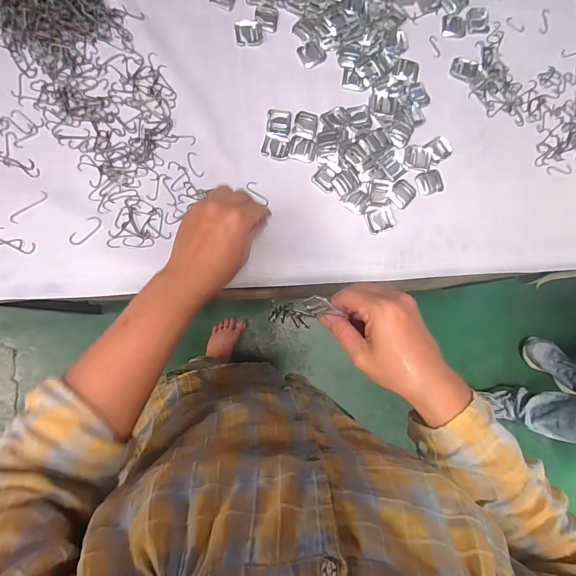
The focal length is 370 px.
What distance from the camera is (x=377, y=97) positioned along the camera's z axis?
0.49 m

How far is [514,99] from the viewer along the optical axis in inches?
20.54

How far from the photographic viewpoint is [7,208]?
0.42 m

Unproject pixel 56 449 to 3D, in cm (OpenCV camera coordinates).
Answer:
(-16.6, 11.6, 26.7)

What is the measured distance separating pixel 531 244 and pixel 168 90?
517 mm

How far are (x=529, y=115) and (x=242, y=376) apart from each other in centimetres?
53.6

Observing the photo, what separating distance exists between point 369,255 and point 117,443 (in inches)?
13.45

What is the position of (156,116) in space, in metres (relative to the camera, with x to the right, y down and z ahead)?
(-0.162, -0.212, 0.460)

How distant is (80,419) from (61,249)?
23.3cm

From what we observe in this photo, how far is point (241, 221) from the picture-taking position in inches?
13.10

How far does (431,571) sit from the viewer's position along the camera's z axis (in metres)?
0.20

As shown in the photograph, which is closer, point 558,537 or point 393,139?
point 558,537

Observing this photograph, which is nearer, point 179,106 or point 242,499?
point 242,499

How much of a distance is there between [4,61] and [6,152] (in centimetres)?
11.0

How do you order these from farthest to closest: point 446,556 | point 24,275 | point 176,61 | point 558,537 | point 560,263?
point 560,263 → point 176,61 → point 24,275 → point 558,537 → point 446,556

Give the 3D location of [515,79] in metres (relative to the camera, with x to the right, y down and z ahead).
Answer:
(0.320, -0.294, 0.524)

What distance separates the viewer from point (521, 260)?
1.637ft

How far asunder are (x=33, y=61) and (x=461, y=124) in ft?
1.79

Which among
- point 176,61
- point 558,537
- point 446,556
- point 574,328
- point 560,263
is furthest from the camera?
point 574,328

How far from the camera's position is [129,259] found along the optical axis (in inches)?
17.31

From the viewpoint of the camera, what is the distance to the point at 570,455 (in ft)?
4.41

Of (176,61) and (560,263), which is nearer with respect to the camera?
(176,61)

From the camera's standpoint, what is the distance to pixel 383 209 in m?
0.48
